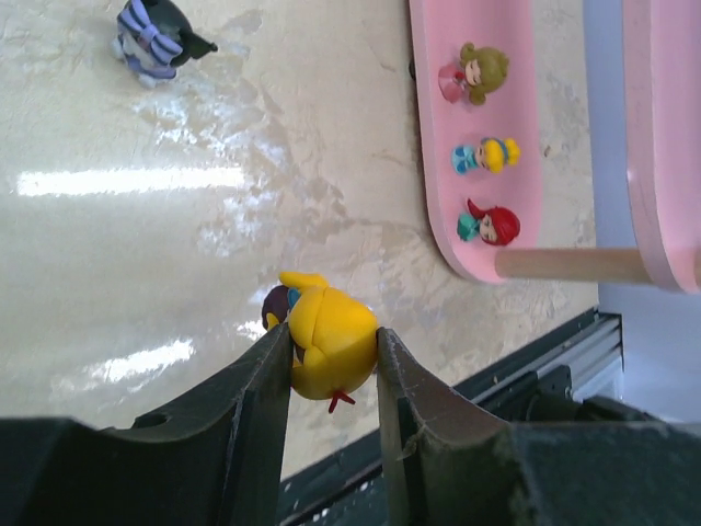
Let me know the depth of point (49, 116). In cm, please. Close to 22.4 centimetres.
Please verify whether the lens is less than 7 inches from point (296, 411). No.
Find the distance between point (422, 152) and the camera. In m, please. It's about 0.384 metres away.
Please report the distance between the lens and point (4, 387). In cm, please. I'd estimate 21.5 centimetres.
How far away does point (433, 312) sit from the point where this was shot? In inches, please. Around 16.5 inches.
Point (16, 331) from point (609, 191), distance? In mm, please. Just about 726 millimetres.
